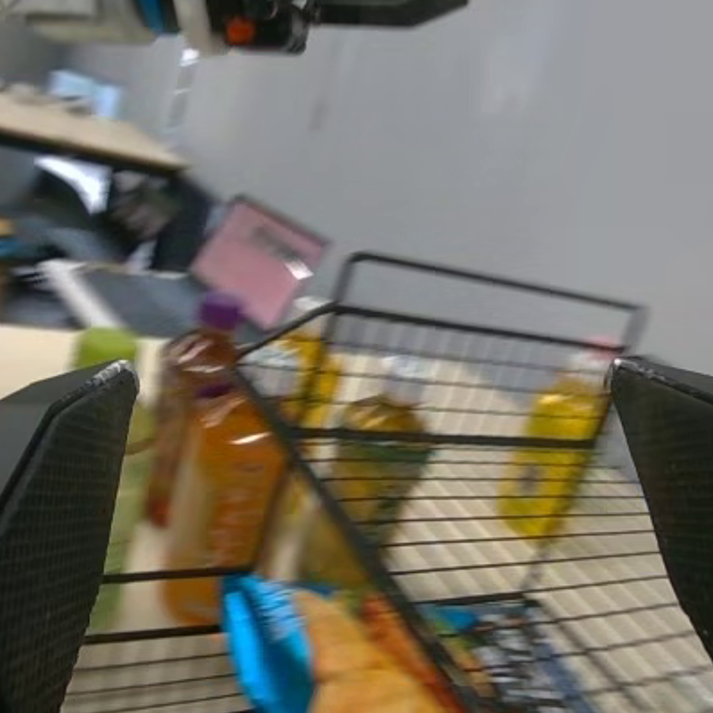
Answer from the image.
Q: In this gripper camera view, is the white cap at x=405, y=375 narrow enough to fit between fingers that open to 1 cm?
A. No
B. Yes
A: A
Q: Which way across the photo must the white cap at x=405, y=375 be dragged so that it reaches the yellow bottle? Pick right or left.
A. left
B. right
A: B
